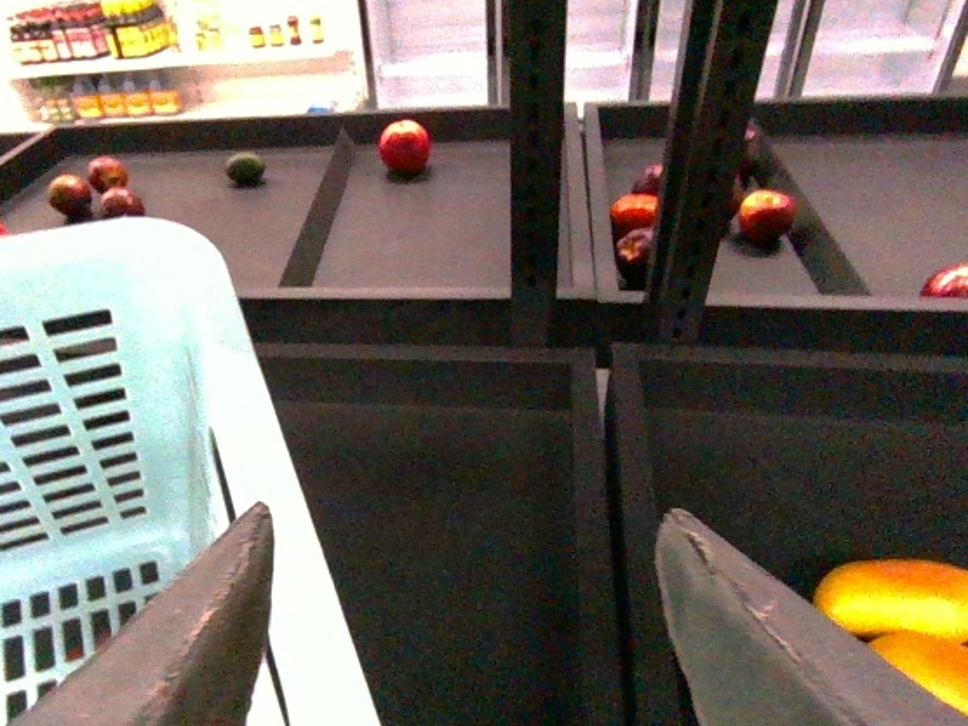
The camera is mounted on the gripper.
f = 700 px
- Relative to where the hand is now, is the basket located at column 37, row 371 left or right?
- left
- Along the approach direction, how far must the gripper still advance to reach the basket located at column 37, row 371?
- around 0.173 m
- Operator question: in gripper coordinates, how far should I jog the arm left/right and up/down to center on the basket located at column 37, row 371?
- left by 0.164 m; down by 0.072 m
